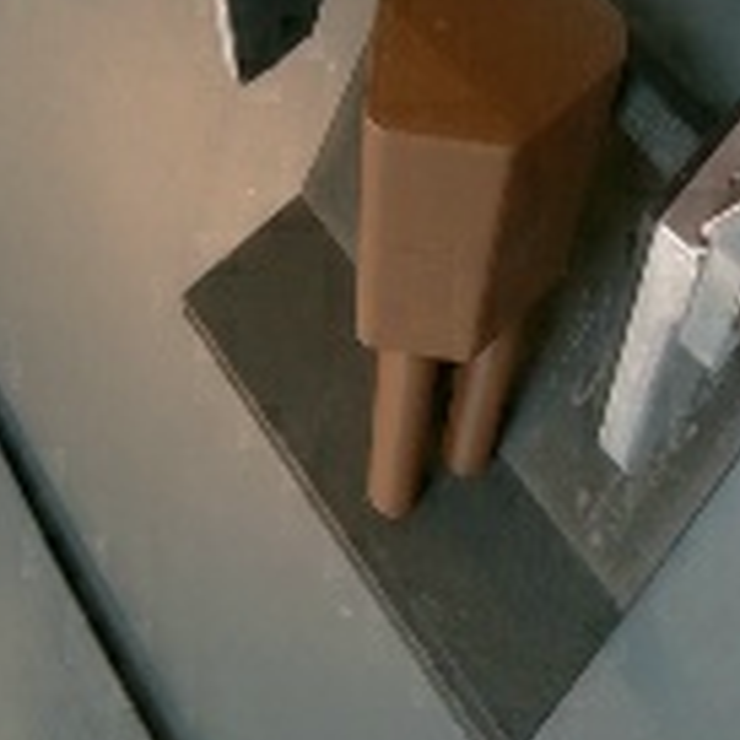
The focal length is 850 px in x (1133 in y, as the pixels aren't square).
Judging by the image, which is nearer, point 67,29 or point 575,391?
point 575,391

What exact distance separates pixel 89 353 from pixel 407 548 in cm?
15.7

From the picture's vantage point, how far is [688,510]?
0.182 metres

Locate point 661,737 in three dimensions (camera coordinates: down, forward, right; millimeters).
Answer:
(65, 197, 69)

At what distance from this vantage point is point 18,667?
299 millimetres

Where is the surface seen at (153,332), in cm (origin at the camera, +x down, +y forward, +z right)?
(-1.0, 28.4, -7.2)

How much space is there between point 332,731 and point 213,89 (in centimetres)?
15.1

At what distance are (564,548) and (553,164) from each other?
0.095 metres

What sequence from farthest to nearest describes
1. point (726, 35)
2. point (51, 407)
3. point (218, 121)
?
point (51, 407), point (218, 121), point (726, 35)

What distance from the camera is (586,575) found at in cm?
19.6

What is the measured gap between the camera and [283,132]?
246mm

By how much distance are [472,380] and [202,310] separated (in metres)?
0.077

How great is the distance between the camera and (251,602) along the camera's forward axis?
0.270 meters

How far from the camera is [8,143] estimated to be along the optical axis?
322 millimetres

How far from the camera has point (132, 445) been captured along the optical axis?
11.65 inches

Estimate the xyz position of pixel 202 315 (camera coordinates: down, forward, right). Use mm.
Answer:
(-11, 220, -43)

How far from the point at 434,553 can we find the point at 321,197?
0.081 metres

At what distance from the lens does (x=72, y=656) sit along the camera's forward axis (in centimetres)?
29.9

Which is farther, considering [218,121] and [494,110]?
[218,121]

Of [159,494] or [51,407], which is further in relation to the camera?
[51,407]

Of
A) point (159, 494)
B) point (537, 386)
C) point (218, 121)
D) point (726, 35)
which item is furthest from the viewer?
point (159, 494)

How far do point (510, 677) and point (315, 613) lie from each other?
0.083 m

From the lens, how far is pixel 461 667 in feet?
0.614
